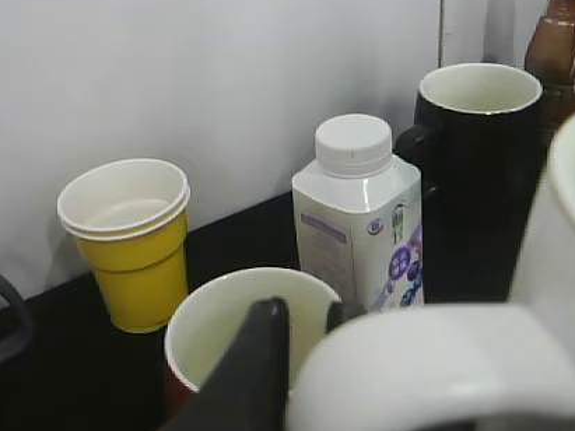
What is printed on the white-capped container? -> It has purple markings and a picture of blueberry-like fruit.
Which of pixel (477, 228) or pixel (84, 79) is the shorter distance from the camera? -> pixel (84, 79)
Which one is deeper in the image, the yellow cup located at (130, 235) or pixel (560, 37)? -> pixel (560, 37)
Tell me how far into the scene the brown bottle located at (563, 11) sits, measured from the camera. -> ~465 millimeters
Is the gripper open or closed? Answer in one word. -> Open
For this photo, is pixel (458, 76) or pixel (528, 38) closer to the camera? -> pixel (458, 76)
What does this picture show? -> A gripper is near several cups, a black mug and a white bottle on a dark surface in front of a pale wall.
